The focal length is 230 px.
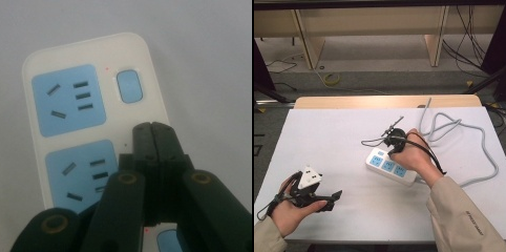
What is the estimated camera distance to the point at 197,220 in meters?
0.060

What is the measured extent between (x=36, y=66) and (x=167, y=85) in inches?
3.21

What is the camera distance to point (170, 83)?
15.3 cm

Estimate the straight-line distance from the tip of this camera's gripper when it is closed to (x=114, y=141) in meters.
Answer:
0.017

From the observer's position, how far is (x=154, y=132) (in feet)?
0.296

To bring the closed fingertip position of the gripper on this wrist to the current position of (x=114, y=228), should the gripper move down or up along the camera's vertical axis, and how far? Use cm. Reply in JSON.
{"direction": "down", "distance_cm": 1.7}

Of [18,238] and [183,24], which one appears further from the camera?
[183,24]

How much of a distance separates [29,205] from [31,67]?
0.081 meters

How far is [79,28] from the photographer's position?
6.25 inches

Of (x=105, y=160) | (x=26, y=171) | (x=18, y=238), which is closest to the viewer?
(x=18, y=238)

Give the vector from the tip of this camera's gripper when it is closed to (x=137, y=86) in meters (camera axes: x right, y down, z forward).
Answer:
(-0.005, -0.028, 0.010)

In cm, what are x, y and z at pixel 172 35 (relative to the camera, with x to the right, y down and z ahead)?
(3.3, -6.4, 15.9)

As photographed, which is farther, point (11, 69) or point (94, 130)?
point (11, 69)

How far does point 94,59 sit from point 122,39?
0.019 metres

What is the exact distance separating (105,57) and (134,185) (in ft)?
0.265

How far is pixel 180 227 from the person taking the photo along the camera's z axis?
0.076 metres

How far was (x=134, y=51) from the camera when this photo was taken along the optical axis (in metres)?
0.126

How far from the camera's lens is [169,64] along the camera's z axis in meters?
0.155

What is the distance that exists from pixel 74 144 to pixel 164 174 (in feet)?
0.181

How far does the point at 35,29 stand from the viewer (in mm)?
158

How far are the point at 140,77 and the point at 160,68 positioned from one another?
3.7 cm

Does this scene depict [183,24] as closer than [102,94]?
No

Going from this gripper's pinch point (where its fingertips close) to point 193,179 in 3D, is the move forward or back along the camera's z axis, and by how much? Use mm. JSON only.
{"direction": "back", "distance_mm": 42}

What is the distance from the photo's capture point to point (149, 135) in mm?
88

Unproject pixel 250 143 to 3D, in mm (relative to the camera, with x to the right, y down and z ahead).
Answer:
(81, 11, 146)

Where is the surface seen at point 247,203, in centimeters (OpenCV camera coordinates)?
(7.6, 4.8, 14.0)

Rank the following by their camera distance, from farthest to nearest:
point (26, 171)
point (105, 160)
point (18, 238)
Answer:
point (26, 171) → point (105, 160) → point (18, 238)
